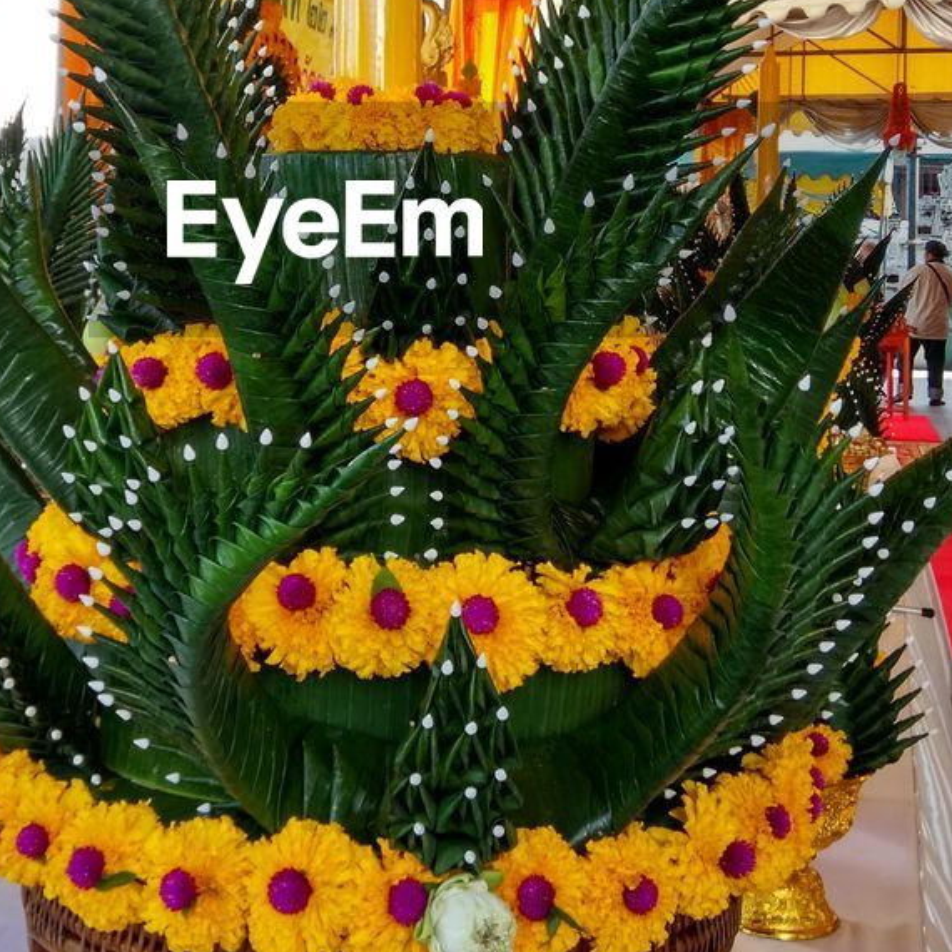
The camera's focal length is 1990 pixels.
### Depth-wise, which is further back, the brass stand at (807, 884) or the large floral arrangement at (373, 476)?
The brass stand

